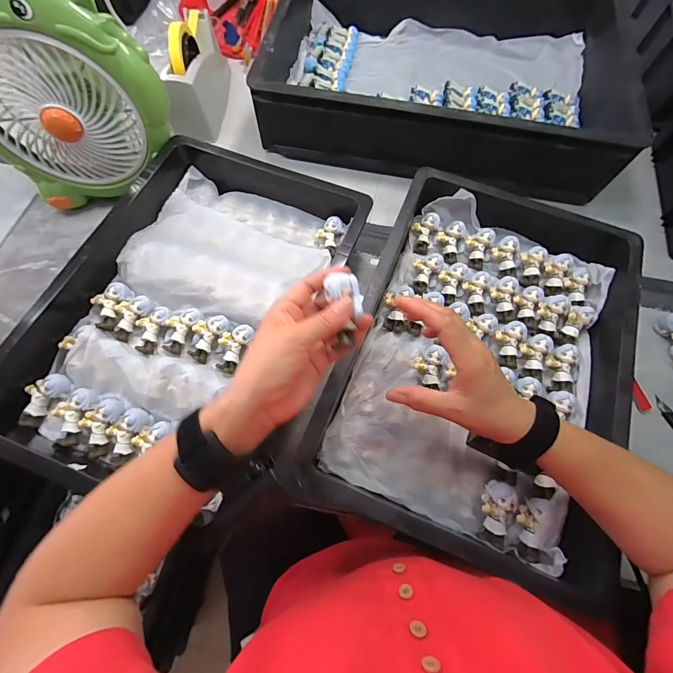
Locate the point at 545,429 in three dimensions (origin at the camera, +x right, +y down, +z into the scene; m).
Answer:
(0.183, 0.081, 0.289)

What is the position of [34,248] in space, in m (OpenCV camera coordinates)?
(-0.464, -0.135, 0.509)

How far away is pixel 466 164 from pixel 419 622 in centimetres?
59.6

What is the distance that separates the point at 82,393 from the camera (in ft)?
1.239

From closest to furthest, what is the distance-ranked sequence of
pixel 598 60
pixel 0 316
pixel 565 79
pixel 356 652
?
pixel 356 652, pixel 0 316, pixel 598 60, pixel 565 79

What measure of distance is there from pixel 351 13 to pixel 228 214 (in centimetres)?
52.1

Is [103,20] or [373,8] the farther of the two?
[373,8]

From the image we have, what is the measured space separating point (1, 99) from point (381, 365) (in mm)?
617

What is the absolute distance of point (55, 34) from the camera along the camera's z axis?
35.1cm

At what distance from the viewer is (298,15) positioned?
23.96 inches

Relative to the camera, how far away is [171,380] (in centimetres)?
38.9

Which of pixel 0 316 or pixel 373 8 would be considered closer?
pixel 0 316

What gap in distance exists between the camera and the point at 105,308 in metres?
0.415

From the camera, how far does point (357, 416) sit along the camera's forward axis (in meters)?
0.404

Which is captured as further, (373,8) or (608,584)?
(373,8)

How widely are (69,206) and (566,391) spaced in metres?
0.747

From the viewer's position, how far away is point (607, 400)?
0.361 m

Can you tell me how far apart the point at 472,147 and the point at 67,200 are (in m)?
0.631

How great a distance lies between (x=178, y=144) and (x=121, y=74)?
0.091 m

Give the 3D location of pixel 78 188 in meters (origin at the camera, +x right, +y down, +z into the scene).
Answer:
(-0.391, -0.223, 0.500)

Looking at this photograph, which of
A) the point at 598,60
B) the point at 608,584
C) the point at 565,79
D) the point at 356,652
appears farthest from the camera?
the point at 565,79

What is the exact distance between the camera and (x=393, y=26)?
2.174 feet

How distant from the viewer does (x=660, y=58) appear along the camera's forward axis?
0.591 meters
